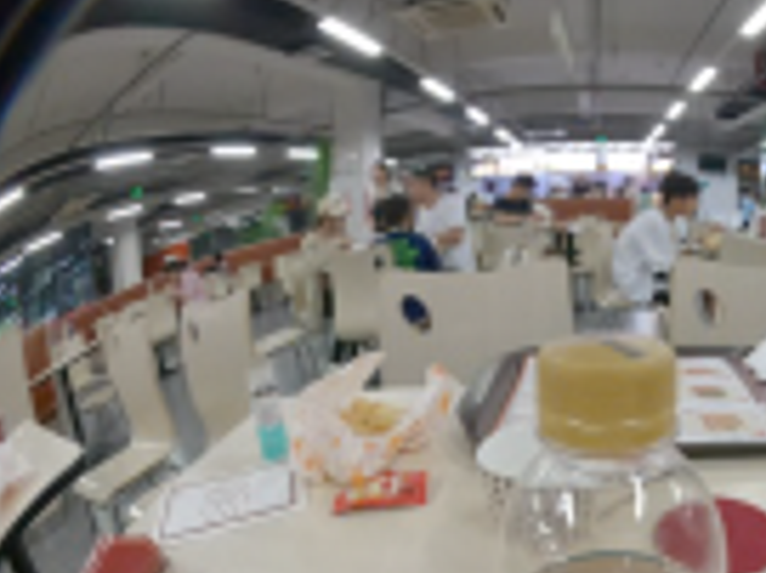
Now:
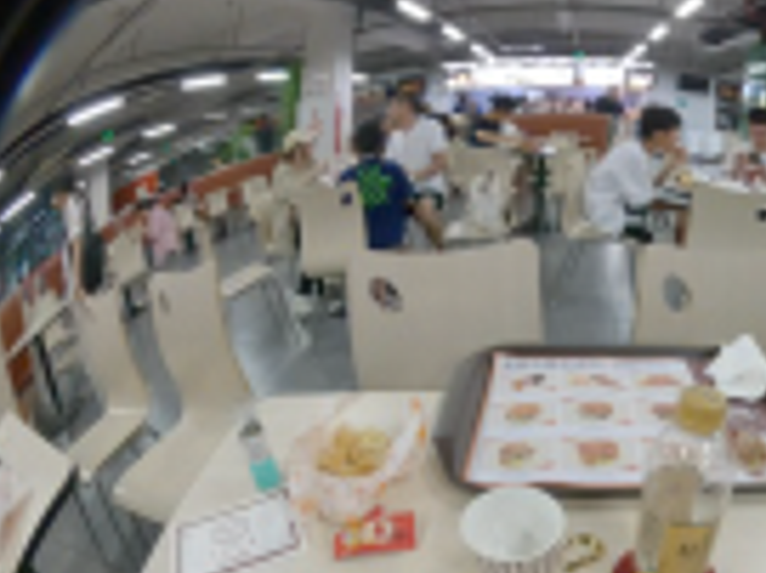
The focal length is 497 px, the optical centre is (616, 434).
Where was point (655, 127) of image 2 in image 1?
[676, 193]
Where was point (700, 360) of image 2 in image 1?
[737, 356]
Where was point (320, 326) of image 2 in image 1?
hidden
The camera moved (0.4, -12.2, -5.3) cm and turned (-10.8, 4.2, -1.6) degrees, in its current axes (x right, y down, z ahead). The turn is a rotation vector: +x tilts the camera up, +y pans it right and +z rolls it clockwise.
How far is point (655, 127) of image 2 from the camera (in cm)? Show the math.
Same point in image 1: (676, 193)
Lens distortion: too large to triangulate
Depth ≈ 206.7 cm
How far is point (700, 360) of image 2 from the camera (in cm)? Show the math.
Same point in image 1: (737, 356)
Lens distortion: small
Corrected for the turn = (737, 356) rotated by (10.8, -4.2, 1.6) degrees = (707, 261)
Parallax in y = 261 − 360 = -99 px
Pixels from centre = 261 − 434 = -173 px
Depth = (focal length × move down − pixels from centre × move ahead) / parallax = (497 × (-12.2) − (-173) × (-5.3)) / (-99) = (-6063.4 − 916.9) / (-99) = -6980.3 / (-99) = 70.5 cm
